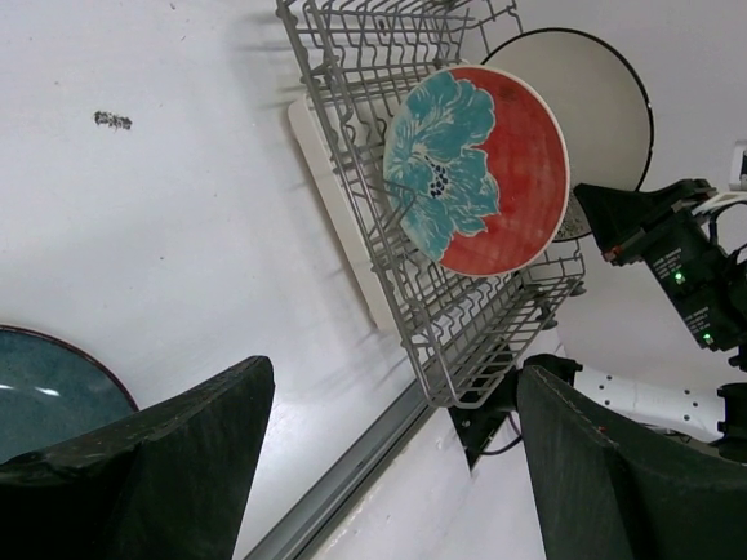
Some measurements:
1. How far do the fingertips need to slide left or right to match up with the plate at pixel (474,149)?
Right by 2.6 in.
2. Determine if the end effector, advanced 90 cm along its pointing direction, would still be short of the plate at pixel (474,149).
Nope.
